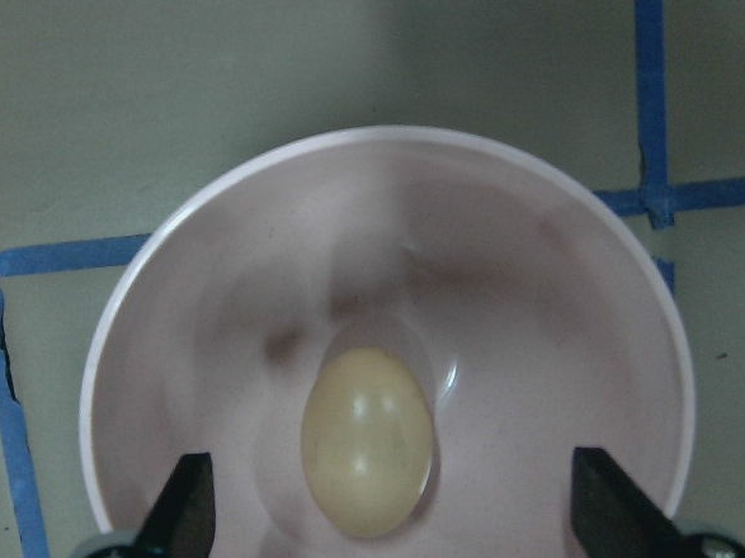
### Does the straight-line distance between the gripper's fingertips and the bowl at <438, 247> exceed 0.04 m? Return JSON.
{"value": true}

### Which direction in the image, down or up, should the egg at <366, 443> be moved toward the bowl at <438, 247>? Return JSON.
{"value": "up"}

